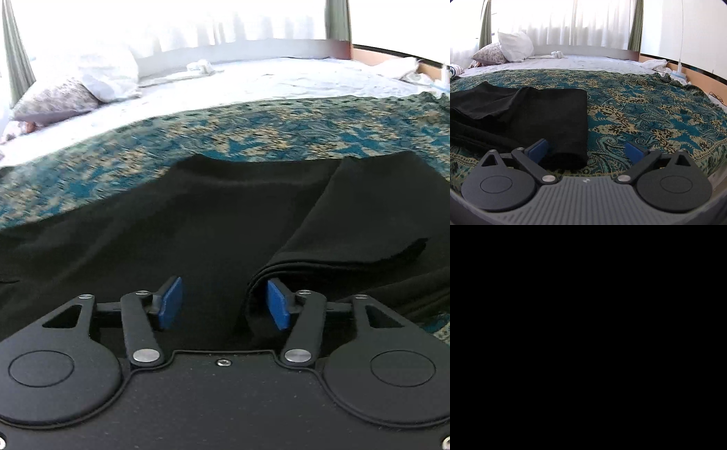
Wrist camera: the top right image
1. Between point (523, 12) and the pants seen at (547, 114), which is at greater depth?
point (523, 12)
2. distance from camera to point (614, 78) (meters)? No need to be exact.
0.56
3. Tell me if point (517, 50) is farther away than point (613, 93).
Yep
